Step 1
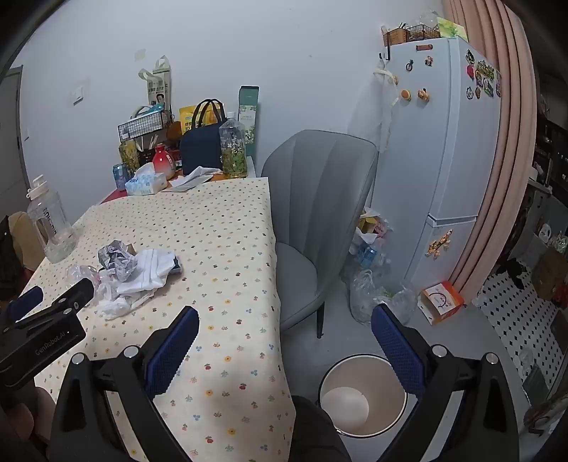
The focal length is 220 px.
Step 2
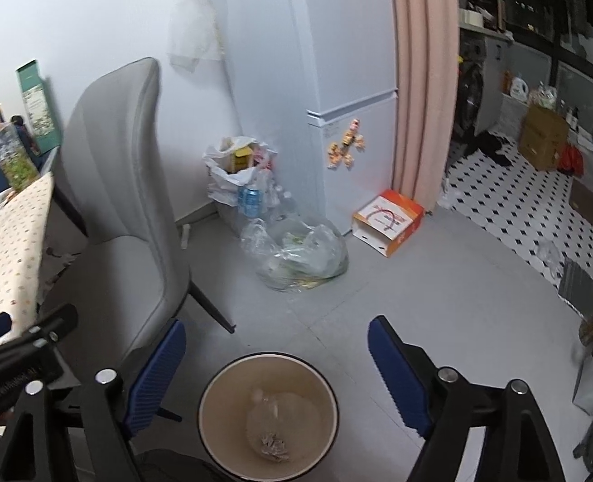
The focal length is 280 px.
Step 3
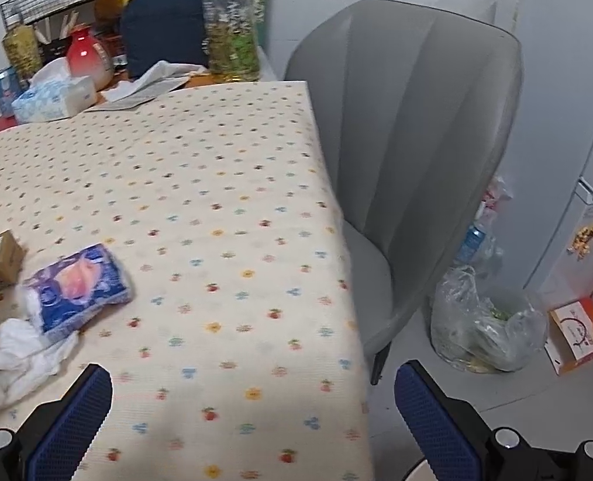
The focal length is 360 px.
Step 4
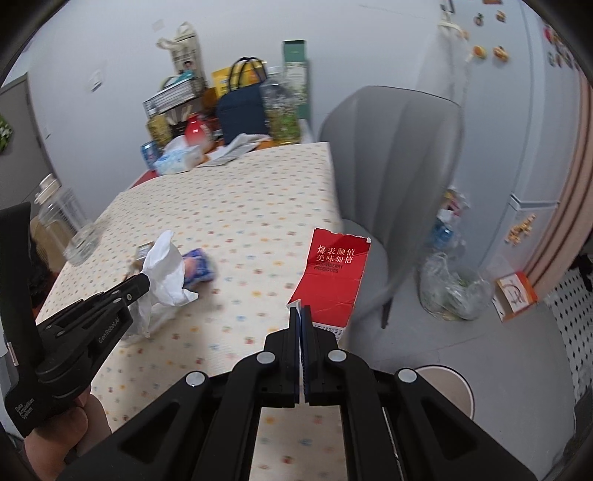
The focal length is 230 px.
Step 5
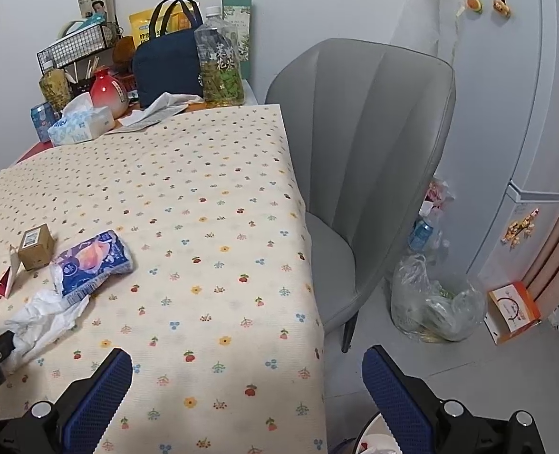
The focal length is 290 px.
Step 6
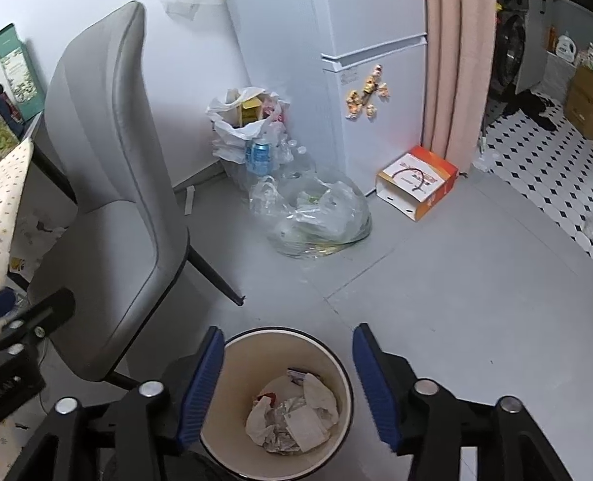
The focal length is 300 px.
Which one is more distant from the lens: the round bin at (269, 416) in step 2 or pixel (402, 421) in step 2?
pixel (402, 421) in step 2

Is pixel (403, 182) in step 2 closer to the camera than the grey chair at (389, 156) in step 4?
nope

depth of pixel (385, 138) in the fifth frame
54.0 cm

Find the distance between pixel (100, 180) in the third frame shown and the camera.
33.2 cm

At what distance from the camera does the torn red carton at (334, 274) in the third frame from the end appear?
17.0 cm

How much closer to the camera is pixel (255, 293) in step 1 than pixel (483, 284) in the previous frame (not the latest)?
63.0 cm

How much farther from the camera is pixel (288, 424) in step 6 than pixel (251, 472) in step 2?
17.3 cm

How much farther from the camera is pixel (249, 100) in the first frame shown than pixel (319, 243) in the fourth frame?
67.9 cm

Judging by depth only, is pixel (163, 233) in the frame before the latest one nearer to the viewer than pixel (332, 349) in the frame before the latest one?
yep

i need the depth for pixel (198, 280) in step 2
113.4 cm

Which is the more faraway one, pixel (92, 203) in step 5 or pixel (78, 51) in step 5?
pixel (78, 51) in step 5

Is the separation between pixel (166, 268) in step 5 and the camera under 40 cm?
yep

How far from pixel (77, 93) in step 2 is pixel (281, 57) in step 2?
75.9 cm

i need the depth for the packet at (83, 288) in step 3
19.8 cm

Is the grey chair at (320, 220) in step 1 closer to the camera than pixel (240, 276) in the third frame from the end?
nope

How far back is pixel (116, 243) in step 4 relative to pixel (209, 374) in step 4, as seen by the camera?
19.5 cm

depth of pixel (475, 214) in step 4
81.6 cm

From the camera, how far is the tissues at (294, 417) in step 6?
54.6 cm

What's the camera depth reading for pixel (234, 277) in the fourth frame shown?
26.8 cm

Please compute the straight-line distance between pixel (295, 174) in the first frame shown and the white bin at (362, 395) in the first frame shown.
84.2 cm

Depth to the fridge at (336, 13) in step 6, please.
58.4 cm

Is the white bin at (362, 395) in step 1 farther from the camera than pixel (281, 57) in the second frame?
nope

